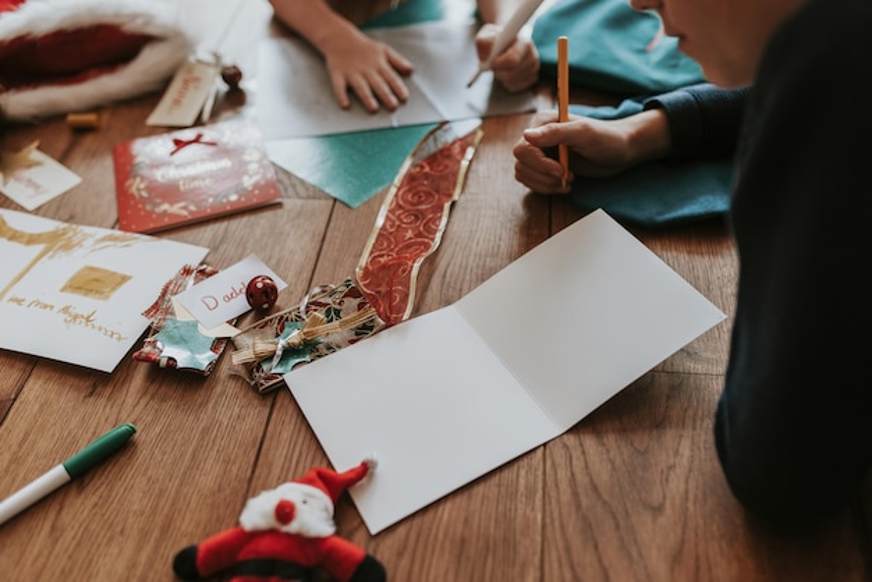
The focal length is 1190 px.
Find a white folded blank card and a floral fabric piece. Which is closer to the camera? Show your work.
White folded blank card: pixel (497, 365), depth ≈ 90.9 cm
Floral fabric piece: pixel (415, 217), depth ≈ 103.1 cm
Compare the depths: 90.9 < 103.1
Closer to the camera: white folded blank card
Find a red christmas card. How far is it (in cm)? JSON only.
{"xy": [192, 176], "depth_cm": 108.8}
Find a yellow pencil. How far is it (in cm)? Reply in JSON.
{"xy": [563, 100], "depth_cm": 98.3}
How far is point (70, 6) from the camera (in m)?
1.145
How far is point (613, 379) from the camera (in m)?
0.883
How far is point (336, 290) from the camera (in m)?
0.963
